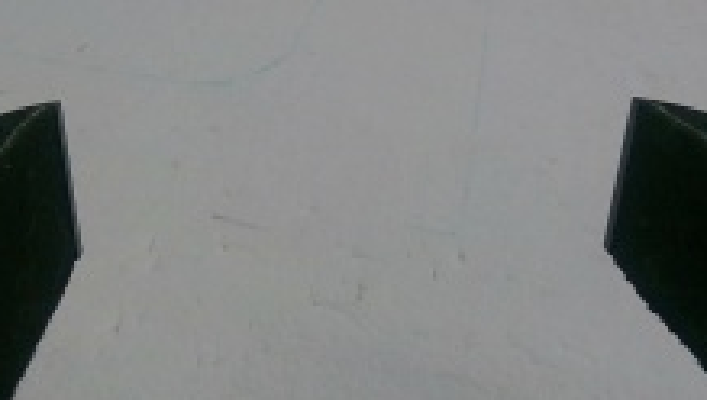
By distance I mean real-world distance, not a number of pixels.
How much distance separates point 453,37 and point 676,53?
0.088m

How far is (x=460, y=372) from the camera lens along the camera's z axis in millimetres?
158

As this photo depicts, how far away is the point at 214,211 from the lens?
7.56 inches

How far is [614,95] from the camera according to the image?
26.0 centimetres

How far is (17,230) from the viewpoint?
0.275 feet

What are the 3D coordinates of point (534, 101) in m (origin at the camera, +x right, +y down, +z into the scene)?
(0.062, -0.035, 0.251)

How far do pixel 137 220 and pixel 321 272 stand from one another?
0.172 feet

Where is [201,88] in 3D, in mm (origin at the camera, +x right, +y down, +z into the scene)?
(-53, -39, 241)

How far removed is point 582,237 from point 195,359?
0.109 metres

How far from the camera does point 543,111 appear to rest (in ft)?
0.810

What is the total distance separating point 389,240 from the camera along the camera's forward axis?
7.46 inches

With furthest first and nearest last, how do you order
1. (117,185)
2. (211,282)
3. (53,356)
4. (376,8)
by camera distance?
(376,8), (117,185), (211,282), (53,356)

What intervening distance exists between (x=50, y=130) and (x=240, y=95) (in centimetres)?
14.7

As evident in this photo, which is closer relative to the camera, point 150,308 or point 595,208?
point 150,308

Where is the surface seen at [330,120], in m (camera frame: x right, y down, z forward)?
(-0.008, -0.026, 0.231)

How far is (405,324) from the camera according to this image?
16.8 centimetres

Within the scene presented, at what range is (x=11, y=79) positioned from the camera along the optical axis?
23.6 cm

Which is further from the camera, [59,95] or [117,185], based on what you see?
[59,95]

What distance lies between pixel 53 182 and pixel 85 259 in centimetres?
8.3

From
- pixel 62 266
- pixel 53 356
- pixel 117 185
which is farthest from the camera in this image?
pixel 117 185

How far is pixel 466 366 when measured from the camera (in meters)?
0.160

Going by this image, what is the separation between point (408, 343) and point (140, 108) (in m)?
0.123

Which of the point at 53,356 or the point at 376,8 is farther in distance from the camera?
the point at 376,8
